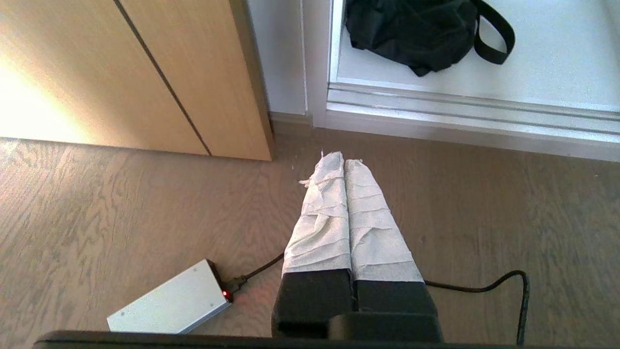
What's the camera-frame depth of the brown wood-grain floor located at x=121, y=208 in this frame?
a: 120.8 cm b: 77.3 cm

b

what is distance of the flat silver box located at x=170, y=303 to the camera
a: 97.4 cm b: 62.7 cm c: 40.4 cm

b

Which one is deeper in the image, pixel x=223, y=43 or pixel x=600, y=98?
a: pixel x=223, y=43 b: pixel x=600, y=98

b

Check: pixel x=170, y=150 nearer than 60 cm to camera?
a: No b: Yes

a

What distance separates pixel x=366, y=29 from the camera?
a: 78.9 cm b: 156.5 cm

a

